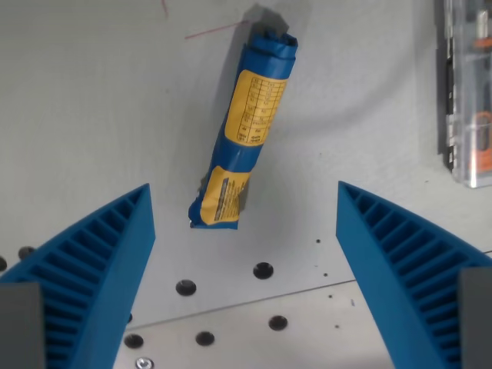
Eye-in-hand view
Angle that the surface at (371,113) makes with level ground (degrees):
0 degrees
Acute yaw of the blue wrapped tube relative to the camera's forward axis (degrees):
21 degrees
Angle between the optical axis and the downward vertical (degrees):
26 degrees
